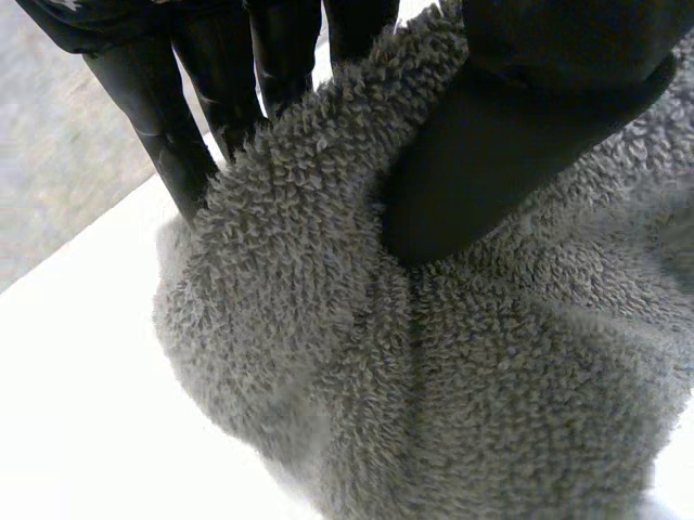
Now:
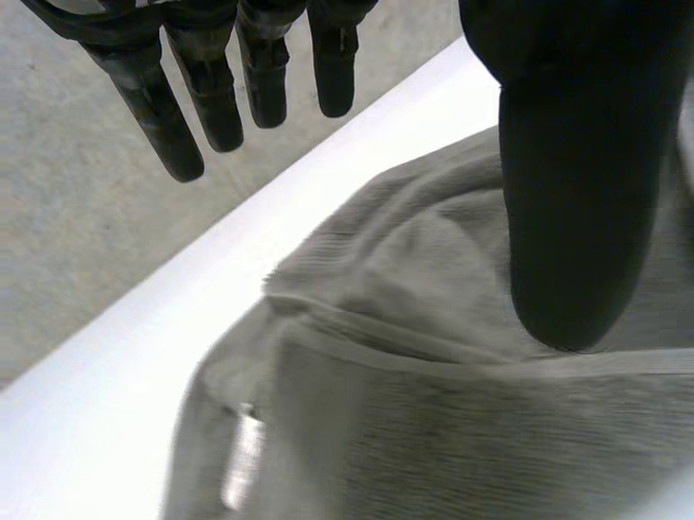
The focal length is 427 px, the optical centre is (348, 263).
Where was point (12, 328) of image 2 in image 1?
out of view
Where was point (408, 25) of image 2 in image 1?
out of view
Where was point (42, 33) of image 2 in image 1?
out of view
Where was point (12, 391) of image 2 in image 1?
out of view
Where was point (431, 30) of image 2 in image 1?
out of view
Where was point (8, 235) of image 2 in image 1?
out of view
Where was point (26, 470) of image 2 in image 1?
out of view
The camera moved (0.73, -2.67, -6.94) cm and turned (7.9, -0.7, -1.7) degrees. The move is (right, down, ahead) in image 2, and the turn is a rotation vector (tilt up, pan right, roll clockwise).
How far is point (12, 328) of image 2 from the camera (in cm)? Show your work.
Match in image 1: out of view, so can't triangulate
Depth ≈ 62.1 cm
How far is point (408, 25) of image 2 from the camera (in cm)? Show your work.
Match in image 1: out of view, so can't triangulate
Depth ≈ 83.7 cm
